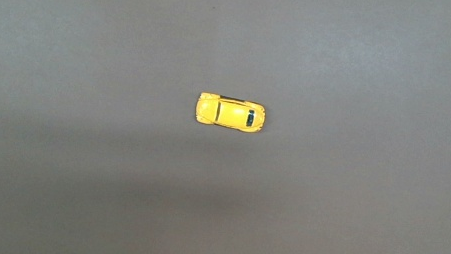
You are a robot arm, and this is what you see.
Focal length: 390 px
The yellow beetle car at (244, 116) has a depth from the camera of 59.1 centimetres.
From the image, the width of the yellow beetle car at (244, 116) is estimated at 4.4 centimetres.
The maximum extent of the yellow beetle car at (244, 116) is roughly 10.6 centimetres.
